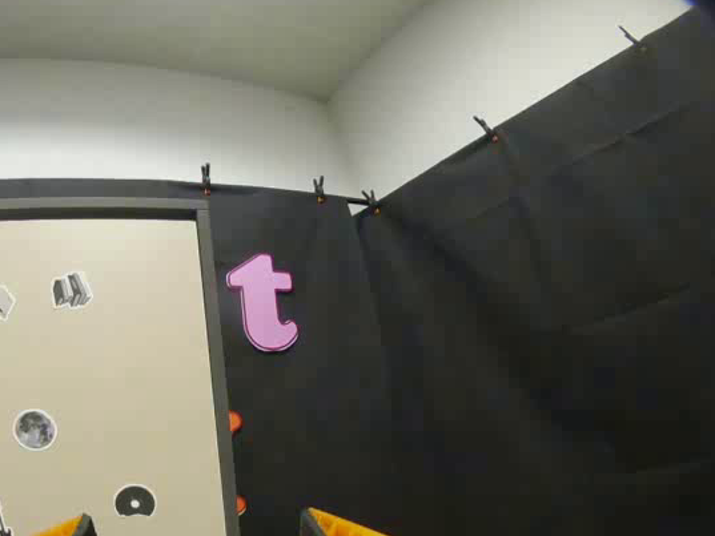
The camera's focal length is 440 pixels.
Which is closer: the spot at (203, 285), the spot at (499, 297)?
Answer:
Pretty sure it's the spot at (203, 285).
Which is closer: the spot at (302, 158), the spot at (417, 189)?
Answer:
Pretty sure it's the spot at (417, 189).
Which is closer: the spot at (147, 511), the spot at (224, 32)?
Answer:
Pretty sure it's the spot at (147, 511).
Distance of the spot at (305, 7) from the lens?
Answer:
It's 1.92 meters away.
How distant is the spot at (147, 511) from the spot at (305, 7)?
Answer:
About 2.45 meters, straight-line.
